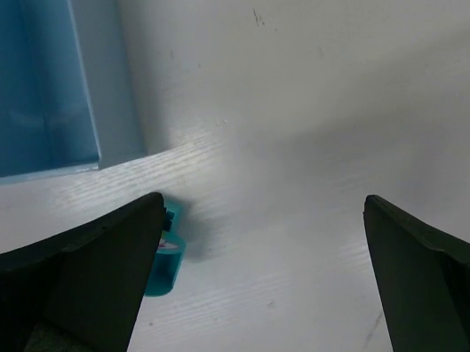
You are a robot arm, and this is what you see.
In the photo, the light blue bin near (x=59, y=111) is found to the left of the gripper.
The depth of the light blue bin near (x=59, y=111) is 26.6 centimetres.
